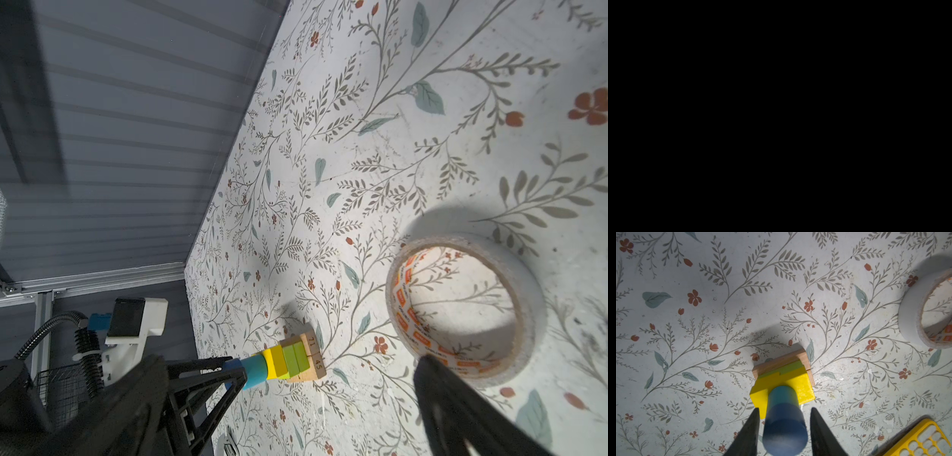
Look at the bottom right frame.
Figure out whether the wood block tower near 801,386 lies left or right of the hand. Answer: Right
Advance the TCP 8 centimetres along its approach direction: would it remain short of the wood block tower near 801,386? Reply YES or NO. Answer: NO
